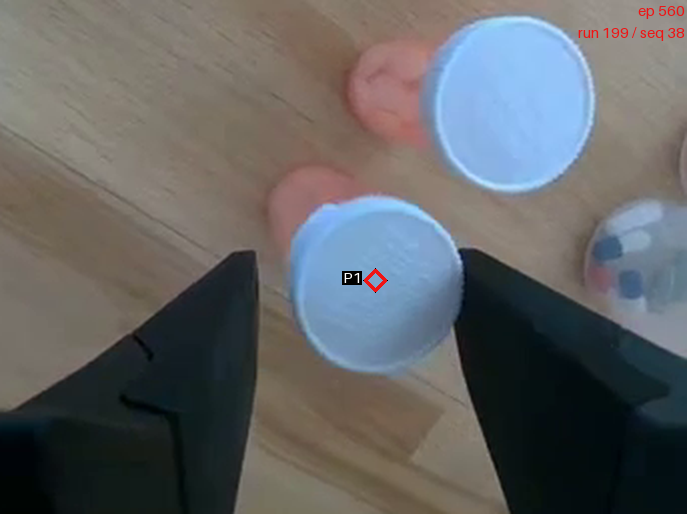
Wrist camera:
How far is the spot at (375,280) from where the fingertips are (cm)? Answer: 1.4 cm
